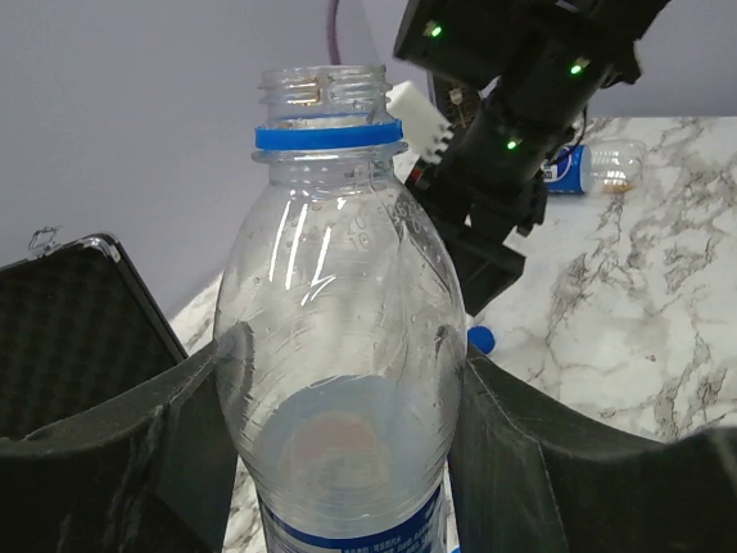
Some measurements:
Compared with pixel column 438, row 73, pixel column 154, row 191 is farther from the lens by 39.3 cm.
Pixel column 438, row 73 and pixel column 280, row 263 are 24.2 cm apart.
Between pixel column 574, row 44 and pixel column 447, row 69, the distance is 7.0 cm.
